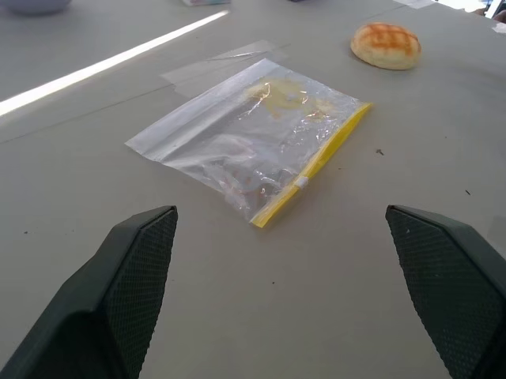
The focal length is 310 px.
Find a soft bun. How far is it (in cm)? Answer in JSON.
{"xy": [387, 46], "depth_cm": 40.8}
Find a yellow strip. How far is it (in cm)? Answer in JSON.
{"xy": [327, 150], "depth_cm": 28.1}
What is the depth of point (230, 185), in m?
0.25
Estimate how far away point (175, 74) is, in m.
0.36
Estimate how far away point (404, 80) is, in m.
0.40
